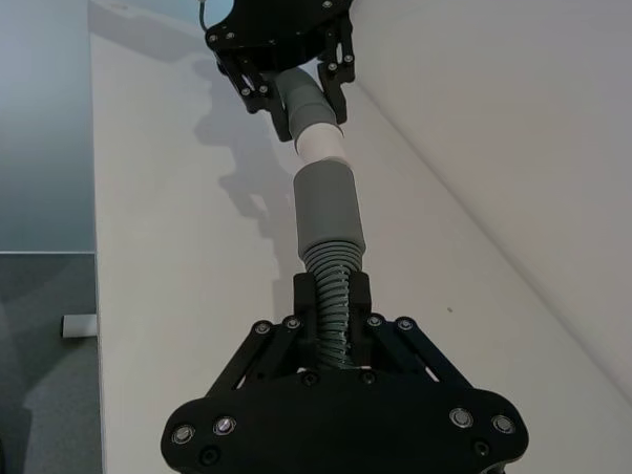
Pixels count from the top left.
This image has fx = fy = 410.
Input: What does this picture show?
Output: Two black robotic grippers hold grey tubular parts, one of them a ribbed hose, lined up end to end with a white section between them above a pale surface.
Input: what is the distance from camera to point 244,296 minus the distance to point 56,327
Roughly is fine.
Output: About -796 millimeters.
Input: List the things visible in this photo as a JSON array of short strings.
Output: ["black gripper in the foreground", "second black gripper", "grey ribbed hose", "grey hose end pieces", "white tube section", "white surface", "grey floor", "white cylinder on the floor"]
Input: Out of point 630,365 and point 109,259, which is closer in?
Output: Point 109,259.
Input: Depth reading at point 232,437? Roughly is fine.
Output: About 105 millimeters.
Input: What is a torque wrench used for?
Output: A torque wrench is used to tighten a bolt or nut to a specific torque.
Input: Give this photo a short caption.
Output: Two grippers joining hose parts
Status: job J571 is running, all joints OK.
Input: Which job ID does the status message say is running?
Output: The job that is running is J571.
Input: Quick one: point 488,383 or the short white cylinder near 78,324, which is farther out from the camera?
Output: The short white cylinder near 78,324.
